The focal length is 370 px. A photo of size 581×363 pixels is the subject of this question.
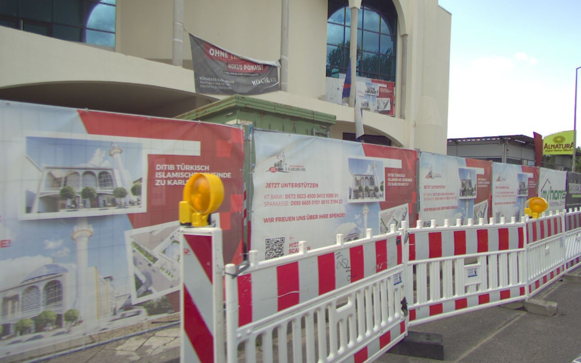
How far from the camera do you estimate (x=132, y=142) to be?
309cm

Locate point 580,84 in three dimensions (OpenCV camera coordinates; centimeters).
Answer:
(1730, -559, 2193)

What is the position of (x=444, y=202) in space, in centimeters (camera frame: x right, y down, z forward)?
(283, 36, 676)

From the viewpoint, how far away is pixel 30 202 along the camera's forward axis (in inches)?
104

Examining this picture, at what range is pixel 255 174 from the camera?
3.85m

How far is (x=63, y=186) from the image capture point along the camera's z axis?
2790 mm

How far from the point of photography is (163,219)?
3276mm

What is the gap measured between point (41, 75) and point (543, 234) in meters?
10.5

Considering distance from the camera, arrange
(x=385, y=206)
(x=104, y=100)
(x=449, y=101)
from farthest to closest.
(x=449, y=101) > (x=104, y=100) > (x=385, y=206)

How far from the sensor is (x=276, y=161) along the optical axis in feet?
13.5

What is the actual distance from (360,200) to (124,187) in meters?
3.06

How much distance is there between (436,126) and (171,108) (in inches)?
571

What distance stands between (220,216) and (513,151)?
106 ft

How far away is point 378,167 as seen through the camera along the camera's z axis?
211 inches

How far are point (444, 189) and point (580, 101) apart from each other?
21.5 m

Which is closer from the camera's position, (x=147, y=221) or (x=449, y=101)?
(x=147, y=221)

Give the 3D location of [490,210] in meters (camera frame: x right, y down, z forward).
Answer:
(4.57, 0.65, 8.40)

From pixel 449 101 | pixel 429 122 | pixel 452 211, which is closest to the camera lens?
pixel 452 211

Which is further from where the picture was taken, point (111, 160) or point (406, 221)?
point (406, 221)

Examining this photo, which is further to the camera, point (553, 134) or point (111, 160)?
point (553, 134)

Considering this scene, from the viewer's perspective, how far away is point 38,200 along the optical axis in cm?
267

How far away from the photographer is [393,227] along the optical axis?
18.4 feet

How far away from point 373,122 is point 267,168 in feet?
46.6
